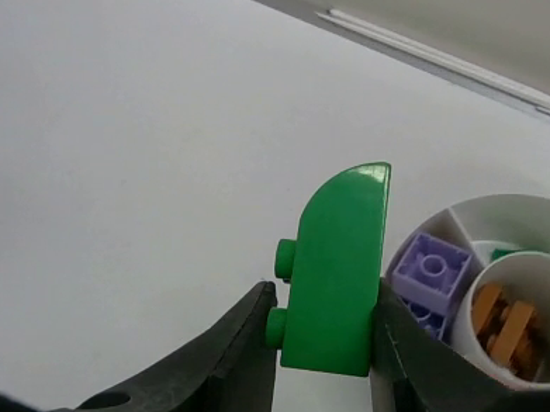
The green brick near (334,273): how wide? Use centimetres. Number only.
2.3
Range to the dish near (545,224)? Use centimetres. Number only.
30.5
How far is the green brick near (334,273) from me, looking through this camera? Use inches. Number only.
4.8
